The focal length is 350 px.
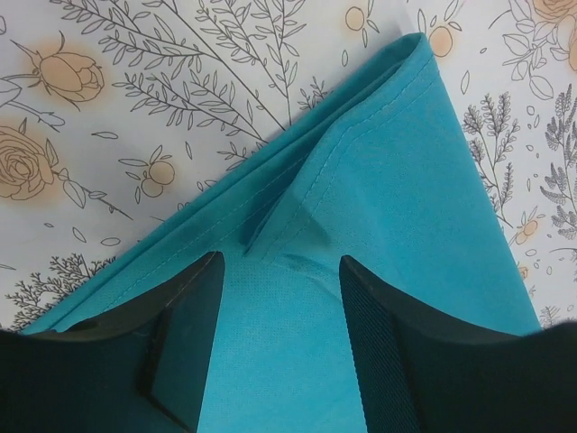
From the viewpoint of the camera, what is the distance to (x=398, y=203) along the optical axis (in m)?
0.180

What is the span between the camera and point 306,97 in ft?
0.477

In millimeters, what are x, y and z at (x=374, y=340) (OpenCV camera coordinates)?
(24, 32, 93)

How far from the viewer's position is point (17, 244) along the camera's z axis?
0.138 meters

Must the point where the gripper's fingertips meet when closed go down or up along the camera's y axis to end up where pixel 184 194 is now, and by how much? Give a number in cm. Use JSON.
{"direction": "up", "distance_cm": 2.9}

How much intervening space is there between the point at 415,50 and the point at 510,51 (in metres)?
0.057

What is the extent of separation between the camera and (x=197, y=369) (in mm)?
112

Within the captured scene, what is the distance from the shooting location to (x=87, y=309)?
0.510 feet

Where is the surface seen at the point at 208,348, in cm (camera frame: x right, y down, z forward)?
(-2.6, 4.6, 12.7)

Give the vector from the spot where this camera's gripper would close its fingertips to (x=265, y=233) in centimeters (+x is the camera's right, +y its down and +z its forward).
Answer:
(-0.6, -1.2, 1.4)

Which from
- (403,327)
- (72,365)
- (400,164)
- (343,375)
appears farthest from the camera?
(343,375)

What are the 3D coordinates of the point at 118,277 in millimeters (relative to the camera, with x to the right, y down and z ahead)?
(-71, 25, 154)

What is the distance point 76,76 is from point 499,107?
0.187 metres

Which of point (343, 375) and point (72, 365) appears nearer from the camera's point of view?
point (72, 365)

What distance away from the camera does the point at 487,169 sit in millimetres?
189

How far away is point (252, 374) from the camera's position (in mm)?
205

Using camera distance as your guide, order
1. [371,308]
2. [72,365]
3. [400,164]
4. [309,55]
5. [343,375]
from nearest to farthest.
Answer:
[72,365]
[371,308]
[309,55]
[400,164]
[343,375]

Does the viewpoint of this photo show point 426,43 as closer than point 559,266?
Yes

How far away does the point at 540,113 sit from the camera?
18.3 cm

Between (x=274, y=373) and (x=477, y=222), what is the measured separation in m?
0.146

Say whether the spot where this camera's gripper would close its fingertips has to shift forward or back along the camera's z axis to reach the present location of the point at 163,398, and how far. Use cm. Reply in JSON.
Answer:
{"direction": "back", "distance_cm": 6.9}

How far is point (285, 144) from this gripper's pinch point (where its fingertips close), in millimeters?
50

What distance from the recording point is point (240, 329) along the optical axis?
0.188 metres

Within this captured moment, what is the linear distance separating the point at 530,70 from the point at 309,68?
114 mm

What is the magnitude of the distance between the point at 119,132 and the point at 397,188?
0.127 m

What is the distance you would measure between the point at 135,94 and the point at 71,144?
0.099 ft
